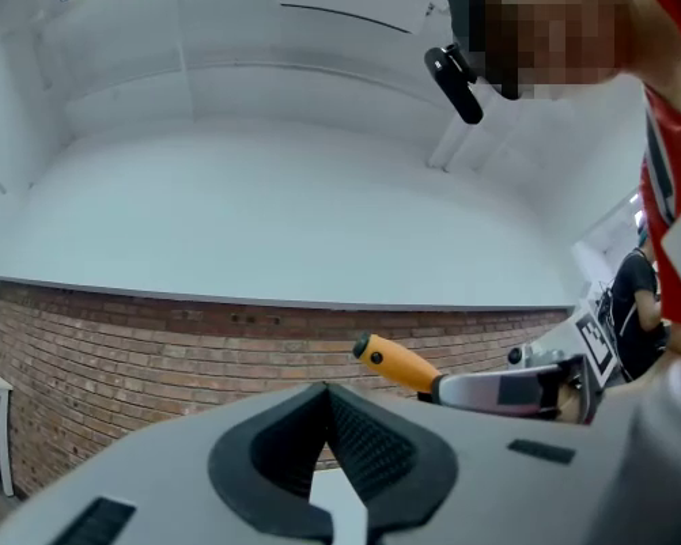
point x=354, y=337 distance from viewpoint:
97.1 centimeters
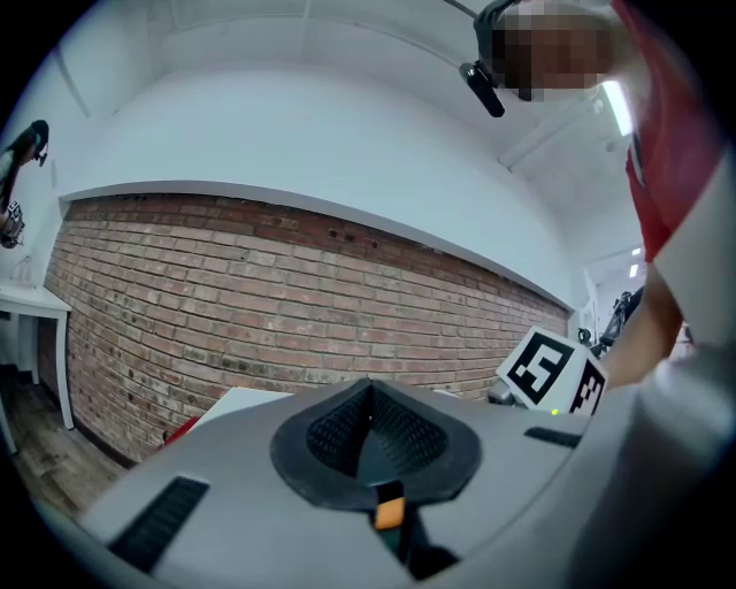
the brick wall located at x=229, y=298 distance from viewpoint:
55.2 centimeters
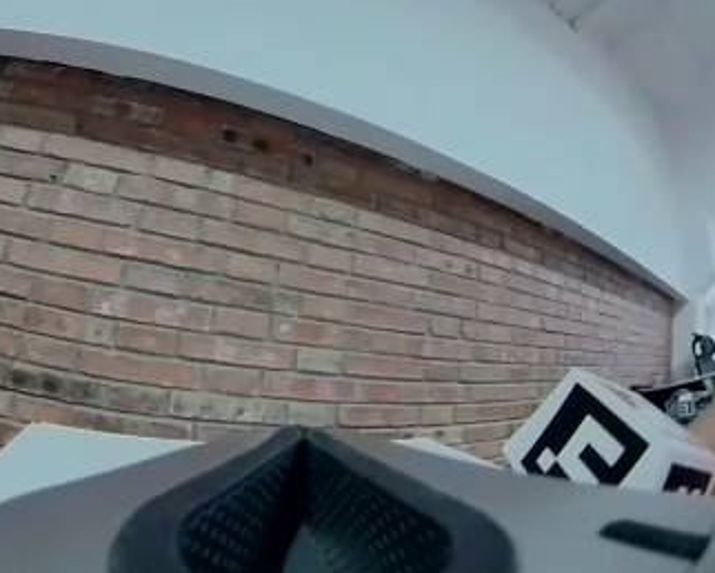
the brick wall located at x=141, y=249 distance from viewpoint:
56.6 centimeters
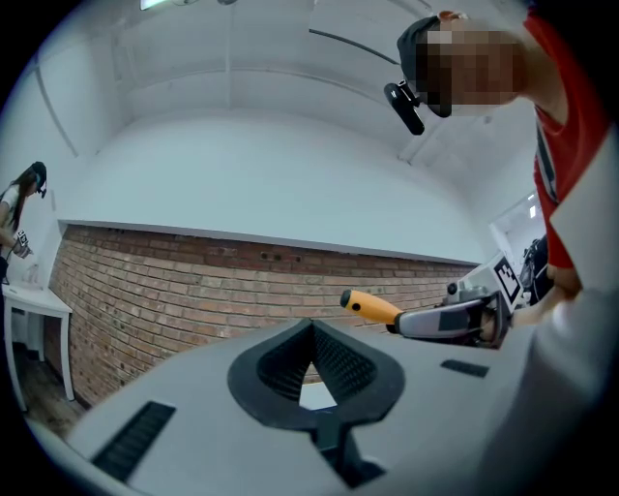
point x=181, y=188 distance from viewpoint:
67.8 centimeters
